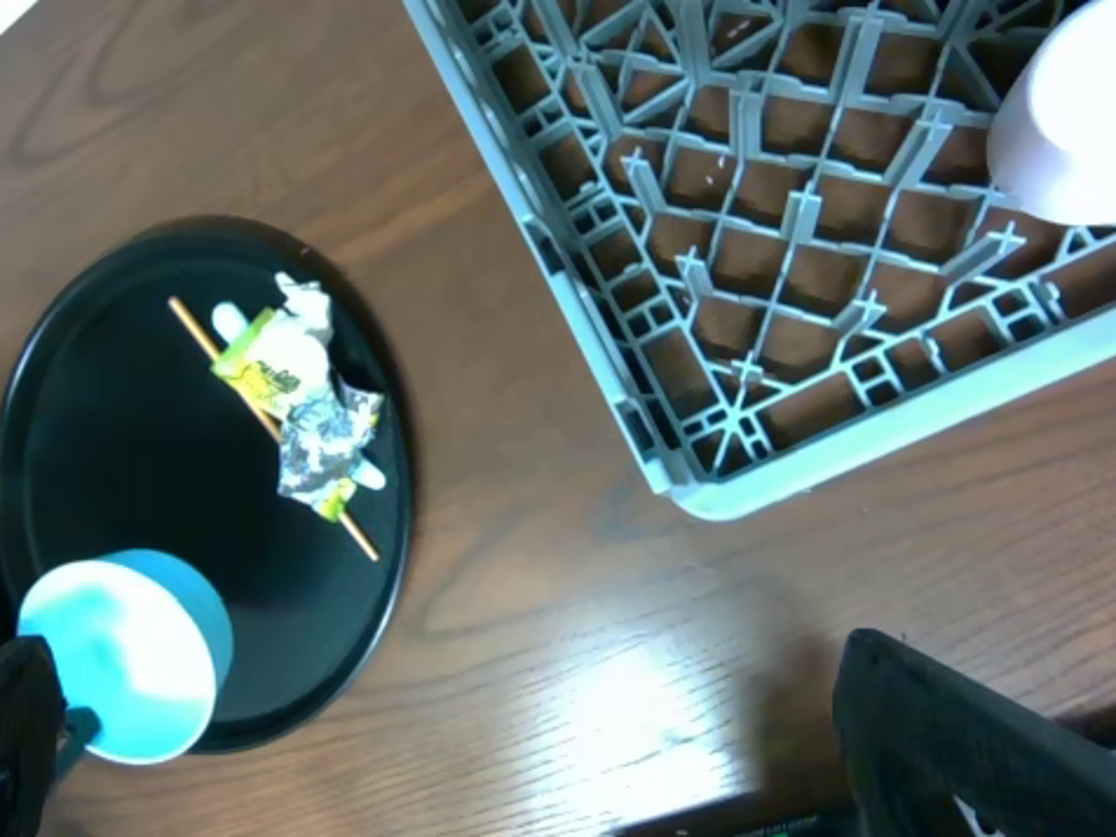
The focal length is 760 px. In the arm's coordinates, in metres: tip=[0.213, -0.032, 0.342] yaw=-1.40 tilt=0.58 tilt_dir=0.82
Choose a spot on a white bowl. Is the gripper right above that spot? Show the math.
White bowl: at (1112, 106)
Going straight down, the gripper lands at: (679, 503)
Gap right in the picture ≈ 0.149 m
Gap up in the picture ≈ 0.147 m
Picture right, in the arm's axes = (cos(yaw), sin(yaw)) = (cos(-1.40), sin(-1.40)) = (0.170, -0.985)
Picture up, in the arm's axes = (-sin(yaw), cos(yaw)) = (0.985, 0.170)
Move = gap right · picture right + gap up · picture up = 0.149 · (0.170, -0.985) + 0.147 · (0.985, 0.170) = (0.170, -0.122) m
Target = tip + move = (0.213, -0.032) + (0.170, -0.122) = (0.383, -0.154) m
Distance to move = √(0.170² + (-0.122)²) = 0.209 m
Lined up (within 0.02 m)? 0.209 ≥ 0.02, so no
